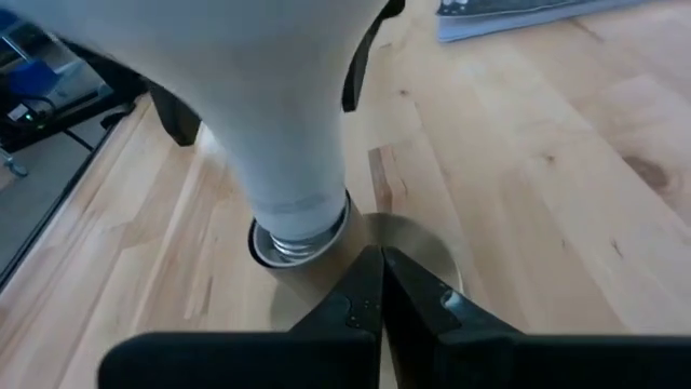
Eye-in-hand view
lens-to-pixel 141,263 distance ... 10.6in.
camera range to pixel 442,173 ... 8.5in.
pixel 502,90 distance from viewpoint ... 9.6in.
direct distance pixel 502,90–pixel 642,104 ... 3.1in.
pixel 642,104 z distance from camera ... 7.6in.
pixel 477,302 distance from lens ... 6.2in.
